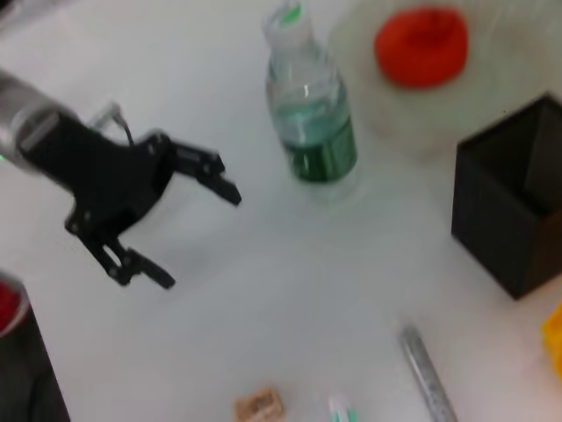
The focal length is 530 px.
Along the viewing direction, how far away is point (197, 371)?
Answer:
I'd estimate 406 millimetres.
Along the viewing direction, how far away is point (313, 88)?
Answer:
I'd estimate 368 millimetres.
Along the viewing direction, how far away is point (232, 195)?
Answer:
I'd estimate 390 millimetres.
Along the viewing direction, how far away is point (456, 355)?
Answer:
I'd estimate 371 millimetres.
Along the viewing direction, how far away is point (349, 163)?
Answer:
I'd estimate 434 millimetres.
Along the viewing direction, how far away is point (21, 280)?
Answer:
I'd estimate 495 millimetres.
